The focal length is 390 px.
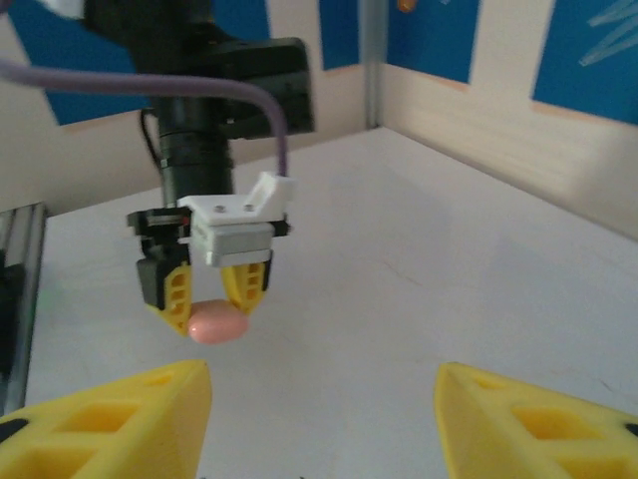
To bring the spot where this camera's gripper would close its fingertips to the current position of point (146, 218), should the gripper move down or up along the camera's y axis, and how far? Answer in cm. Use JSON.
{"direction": "up", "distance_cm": 4.9}

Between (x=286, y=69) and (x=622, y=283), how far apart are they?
17.28 inches

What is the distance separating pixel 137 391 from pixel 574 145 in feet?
2.141

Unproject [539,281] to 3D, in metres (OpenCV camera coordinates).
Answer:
(0.260, 0.050, 0.455)

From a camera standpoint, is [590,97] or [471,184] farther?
[471,184]

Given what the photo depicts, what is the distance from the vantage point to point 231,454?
1.040 ft

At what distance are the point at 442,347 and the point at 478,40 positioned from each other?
530 mm

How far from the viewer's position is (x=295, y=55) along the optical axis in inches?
11.11

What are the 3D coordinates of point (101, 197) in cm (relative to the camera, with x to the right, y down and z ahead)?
(-42.0, -8.2, 75.6)

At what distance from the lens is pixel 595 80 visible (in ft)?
1.676

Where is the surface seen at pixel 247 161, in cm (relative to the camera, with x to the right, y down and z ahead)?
(-15.3, -17.3, 86.4)

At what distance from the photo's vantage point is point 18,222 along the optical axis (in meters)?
0.658

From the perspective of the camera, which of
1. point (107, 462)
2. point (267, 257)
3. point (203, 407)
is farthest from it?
point (267, 257)

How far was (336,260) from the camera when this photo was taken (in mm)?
513

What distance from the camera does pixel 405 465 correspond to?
30.1 centimetres

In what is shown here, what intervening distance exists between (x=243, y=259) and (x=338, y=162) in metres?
0.551

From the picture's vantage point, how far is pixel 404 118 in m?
0.872

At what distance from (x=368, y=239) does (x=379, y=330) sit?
0.164m

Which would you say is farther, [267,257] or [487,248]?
[487,248]

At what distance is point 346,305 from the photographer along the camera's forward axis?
1.460 ft

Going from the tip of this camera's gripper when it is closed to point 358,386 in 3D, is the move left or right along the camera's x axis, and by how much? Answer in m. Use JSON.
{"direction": "right", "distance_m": 0.037}

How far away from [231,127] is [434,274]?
0.303 meters

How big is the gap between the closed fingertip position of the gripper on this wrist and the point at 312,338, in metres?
0.324

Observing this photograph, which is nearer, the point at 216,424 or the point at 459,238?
the point at 216,424

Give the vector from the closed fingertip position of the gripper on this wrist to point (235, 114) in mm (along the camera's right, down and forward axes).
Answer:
(-62, -127, 196)

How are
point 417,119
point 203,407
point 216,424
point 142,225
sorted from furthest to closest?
point 417,119, point 216,424, point 142,225, point 203,407

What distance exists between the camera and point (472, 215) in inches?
22.83
